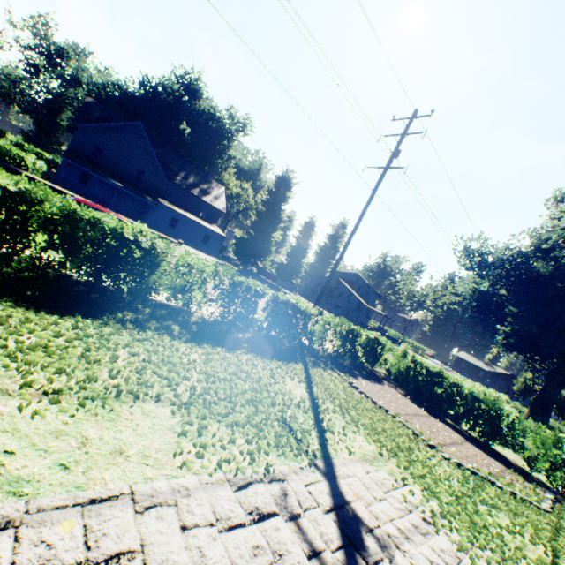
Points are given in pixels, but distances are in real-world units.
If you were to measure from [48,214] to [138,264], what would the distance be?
195 centimetres

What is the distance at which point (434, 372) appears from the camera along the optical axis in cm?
1335

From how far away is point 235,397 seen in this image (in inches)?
202

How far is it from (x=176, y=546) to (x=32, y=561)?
0.99 metres

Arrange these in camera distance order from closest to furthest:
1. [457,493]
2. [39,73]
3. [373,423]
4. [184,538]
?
[184,538] → [457,493] → [373,423] → [39,73]

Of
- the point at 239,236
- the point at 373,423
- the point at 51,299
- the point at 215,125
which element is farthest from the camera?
the point at 215,125

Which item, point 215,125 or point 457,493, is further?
point 215,125

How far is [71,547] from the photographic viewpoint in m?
2.04

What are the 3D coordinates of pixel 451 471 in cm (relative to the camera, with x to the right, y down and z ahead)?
(413, 462, 689)

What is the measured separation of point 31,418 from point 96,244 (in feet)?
13.9

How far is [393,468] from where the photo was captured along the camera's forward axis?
5.64 m

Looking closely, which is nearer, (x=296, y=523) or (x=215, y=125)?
(x=296, y=523)

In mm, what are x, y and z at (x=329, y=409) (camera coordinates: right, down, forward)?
(1169, 3136, 6992)

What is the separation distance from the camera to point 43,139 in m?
64.0

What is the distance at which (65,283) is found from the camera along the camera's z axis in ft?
19.3

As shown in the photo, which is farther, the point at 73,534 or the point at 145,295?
the point at 145,295

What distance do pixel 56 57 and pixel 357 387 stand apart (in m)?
87.2

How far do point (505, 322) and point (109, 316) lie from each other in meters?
31.4

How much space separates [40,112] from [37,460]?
9147 centimetres

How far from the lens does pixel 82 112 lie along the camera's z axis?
33.6 meters

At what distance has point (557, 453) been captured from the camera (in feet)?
34.3

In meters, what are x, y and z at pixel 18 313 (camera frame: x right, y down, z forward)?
(-4.15, 0.49, 4.45)

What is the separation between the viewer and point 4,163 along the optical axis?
1627cm
